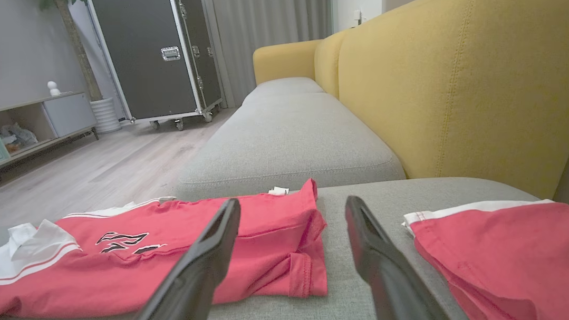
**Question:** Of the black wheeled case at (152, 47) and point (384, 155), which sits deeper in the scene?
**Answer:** black wheeled case at (152, 47)

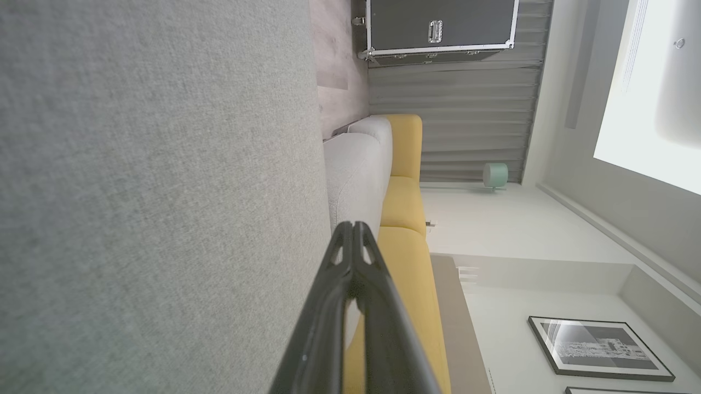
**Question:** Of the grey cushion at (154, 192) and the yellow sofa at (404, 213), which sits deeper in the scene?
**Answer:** yellow sofa

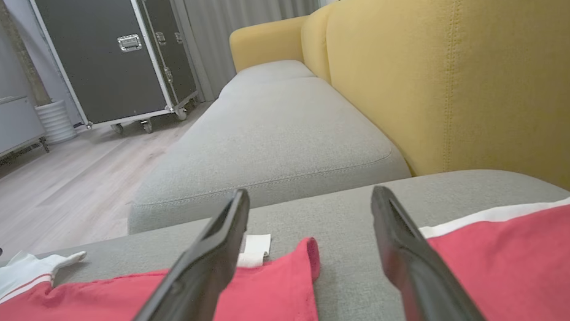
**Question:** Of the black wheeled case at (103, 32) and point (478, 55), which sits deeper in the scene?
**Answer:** black wheeled case at (103, 32)

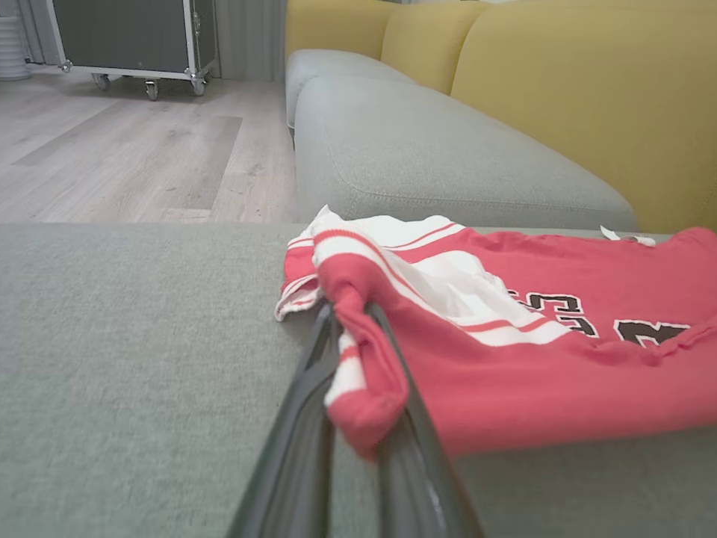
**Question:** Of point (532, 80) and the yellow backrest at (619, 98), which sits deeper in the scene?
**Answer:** point (532, 80)

